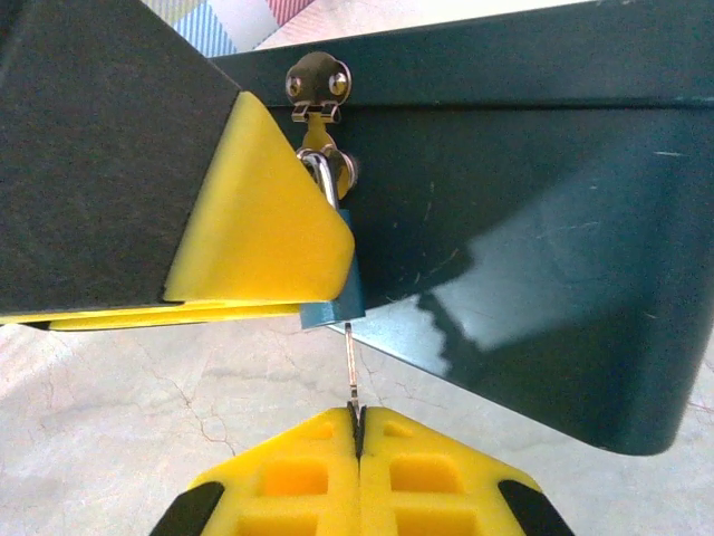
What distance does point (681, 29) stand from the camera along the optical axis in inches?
2.56

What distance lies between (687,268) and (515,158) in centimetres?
3.5

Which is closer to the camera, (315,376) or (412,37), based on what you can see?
(412,37)

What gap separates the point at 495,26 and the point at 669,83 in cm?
3.1

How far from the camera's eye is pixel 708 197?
0.069 metres

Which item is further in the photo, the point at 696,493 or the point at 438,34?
the point at 696,493

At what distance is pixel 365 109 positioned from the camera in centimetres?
10.5

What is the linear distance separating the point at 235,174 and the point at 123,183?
0.054ft

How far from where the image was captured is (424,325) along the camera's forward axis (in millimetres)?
105

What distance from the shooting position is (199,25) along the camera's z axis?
0.635 metres

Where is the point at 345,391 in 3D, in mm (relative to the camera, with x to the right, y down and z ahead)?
(-3, 58, 208)

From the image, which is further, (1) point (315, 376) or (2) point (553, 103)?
(1) point (315, 376)

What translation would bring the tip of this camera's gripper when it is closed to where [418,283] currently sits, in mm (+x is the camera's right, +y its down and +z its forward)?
(14, -32, 12)

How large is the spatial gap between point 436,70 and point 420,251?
0.039 meters

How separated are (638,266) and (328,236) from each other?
0.185 feet

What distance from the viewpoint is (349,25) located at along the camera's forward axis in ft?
1.745

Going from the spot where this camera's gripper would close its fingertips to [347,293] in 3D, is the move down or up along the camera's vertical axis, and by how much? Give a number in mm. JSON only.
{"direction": "up", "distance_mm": 30}

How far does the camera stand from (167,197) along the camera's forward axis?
65 mm

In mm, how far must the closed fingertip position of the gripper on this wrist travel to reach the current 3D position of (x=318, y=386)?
127

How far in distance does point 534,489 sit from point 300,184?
0.062 m

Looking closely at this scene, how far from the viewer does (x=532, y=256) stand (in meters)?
0.085

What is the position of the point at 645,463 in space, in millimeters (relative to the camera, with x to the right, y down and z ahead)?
(97, 64, 143)

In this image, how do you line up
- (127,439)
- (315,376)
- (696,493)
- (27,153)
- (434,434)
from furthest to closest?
(127,439)
(315,376)
(696,493)
(434,434)
(27,153)

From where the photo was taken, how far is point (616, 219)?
7.6 cm

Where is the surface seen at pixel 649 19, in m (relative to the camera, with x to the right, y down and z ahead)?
(0.046, -0.039, 0.067)

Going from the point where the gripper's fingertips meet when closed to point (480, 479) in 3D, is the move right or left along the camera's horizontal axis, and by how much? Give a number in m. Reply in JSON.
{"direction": "right", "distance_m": 0.017}

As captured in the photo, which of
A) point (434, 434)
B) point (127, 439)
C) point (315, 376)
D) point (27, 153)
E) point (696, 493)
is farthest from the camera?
point (127, 439)
